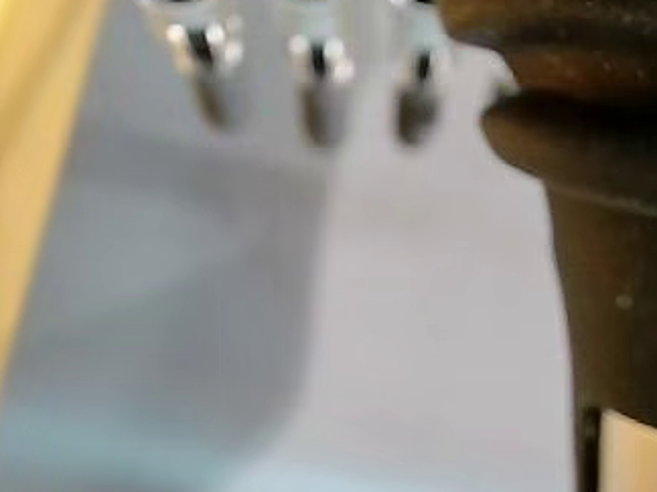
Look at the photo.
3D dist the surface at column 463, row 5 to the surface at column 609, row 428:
5.1 cm.
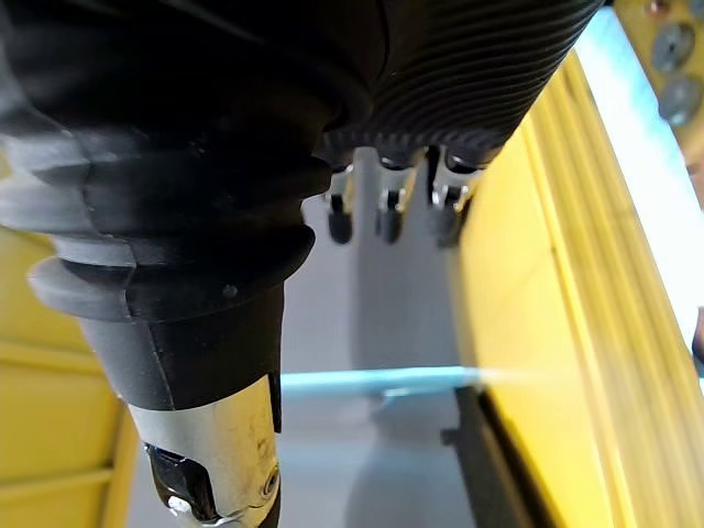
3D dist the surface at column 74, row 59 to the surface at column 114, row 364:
6.0 cm.
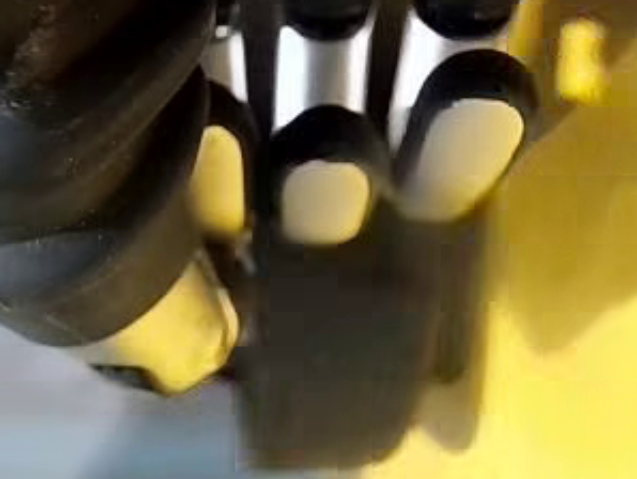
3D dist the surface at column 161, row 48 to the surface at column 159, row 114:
1.4 cm.
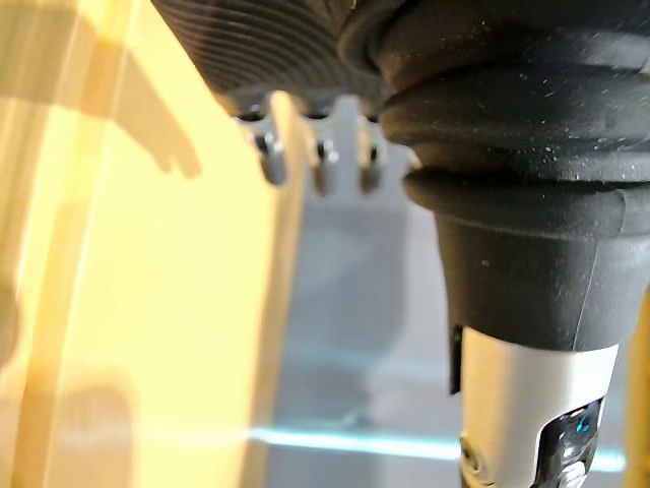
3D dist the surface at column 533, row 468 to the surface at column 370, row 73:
9.5 cm.
